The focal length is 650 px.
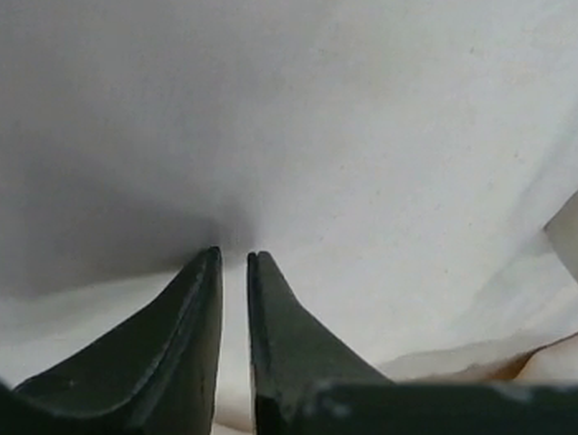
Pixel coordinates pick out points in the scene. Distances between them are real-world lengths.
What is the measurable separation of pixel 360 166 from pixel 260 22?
53 mm

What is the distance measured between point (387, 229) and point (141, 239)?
0.071 m

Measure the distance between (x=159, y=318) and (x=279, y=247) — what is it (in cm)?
6.3

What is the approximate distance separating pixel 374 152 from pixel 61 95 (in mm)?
71

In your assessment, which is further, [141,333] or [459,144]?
[459,144]

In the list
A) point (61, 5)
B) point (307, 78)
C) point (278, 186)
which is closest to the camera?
point (61, 5)

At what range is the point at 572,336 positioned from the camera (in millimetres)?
393

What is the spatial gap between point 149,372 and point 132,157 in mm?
47

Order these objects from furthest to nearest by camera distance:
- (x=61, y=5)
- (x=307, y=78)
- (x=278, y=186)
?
(x=278, y=186)
(x=307, y=78)
(x=61, y=5)

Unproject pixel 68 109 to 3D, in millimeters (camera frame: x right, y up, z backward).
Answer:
(-34, 17, -99)

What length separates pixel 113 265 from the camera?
0.138 metres

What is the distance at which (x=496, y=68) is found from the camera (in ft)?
0.453

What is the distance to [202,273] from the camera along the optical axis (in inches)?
4.90

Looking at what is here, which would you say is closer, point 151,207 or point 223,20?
point 223,20

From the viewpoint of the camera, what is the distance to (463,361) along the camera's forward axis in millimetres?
330

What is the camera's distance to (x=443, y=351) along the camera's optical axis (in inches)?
11.79

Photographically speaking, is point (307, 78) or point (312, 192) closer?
point (307, 78)

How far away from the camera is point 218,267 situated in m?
0.148

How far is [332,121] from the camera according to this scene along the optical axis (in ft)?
0.424

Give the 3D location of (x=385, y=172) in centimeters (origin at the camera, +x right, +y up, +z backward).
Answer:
(2.2, 1.1, -15.3)

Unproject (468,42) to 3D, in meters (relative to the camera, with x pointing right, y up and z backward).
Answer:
(0.035, 0.034, -0.127)

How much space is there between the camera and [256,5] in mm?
98

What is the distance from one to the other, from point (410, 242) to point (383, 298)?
0.032 m
